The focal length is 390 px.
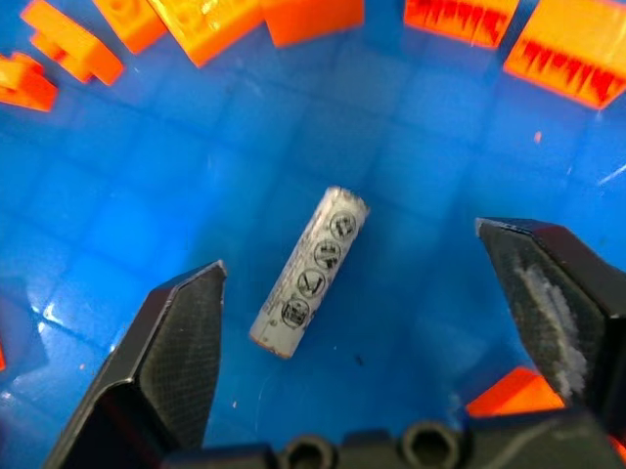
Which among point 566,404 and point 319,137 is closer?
point 566,404

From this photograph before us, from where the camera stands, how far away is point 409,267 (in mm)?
119

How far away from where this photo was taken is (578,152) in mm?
120

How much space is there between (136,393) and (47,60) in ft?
0.519

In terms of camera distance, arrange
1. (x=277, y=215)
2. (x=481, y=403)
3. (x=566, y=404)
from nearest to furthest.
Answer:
(x=566, y=404), (x=481, y=403), (x=277, y=215)

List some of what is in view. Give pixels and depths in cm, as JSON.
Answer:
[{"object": "battery", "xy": [308, 271], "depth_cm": 11.4}]

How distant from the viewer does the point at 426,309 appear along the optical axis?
4.57 inches

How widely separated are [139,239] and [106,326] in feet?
0.106

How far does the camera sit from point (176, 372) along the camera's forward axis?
0.240ft

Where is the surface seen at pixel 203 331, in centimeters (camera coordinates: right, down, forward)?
(-2.4, 2.2, 8.8)

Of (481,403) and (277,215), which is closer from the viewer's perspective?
(481,403)

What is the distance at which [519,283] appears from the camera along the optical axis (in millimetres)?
84

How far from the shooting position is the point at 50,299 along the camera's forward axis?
0.454 feet

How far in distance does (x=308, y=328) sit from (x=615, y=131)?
0.114 metres

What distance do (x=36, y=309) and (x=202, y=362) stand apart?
0.304 ft

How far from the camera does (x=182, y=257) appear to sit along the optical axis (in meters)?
0.133

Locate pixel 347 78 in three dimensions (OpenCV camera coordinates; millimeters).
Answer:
(14, -55, 136)

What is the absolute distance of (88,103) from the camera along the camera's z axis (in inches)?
5.99
